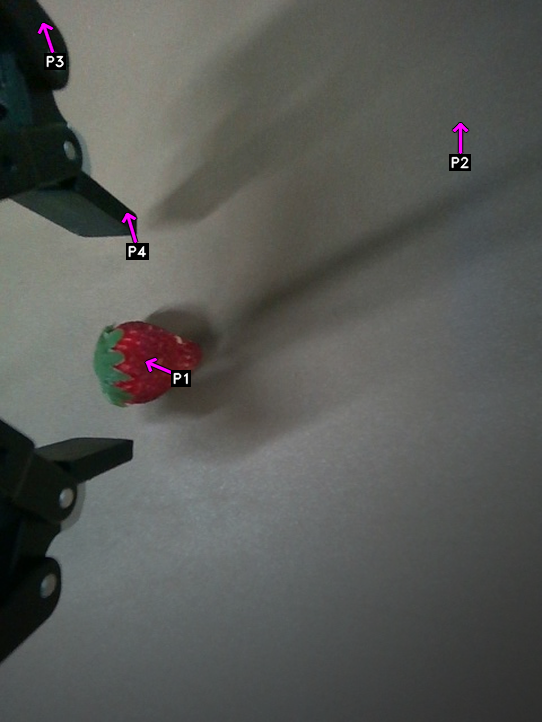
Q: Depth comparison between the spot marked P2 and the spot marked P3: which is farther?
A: the spot marked P2
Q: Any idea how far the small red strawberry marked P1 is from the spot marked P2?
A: 12.9 cm
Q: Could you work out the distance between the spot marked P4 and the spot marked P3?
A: 5.4 cm
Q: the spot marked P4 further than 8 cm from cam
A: yes
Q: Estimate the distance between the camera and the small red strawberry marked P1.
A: 14.8 cm
